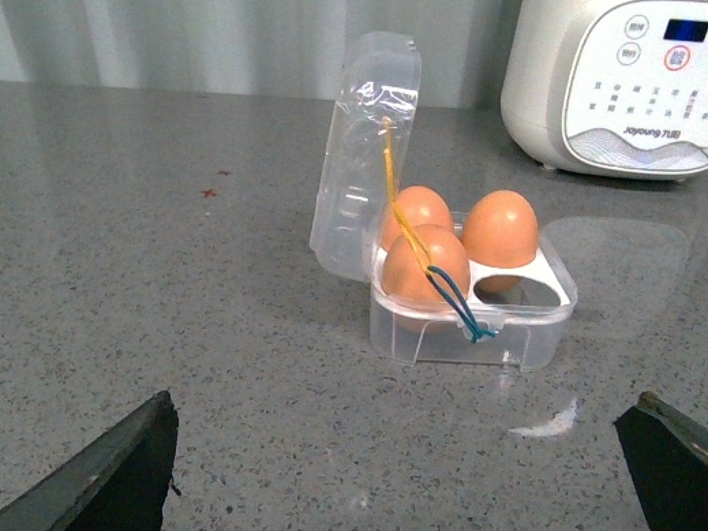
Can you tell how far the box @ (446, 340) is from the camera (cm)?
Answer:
About 25.8 cm
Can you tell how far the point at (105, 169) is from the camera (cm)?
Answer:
About 47.3 cm
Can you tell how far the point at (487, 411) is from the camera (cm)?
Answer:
About 23.9 cm
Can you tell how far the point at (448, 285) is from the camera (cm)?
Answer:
About 25.0 cm
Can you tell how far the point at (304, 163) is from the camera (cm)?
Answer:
About 51.6 cm
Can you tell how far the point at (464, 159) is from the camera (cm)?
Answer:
About 55.5 cm
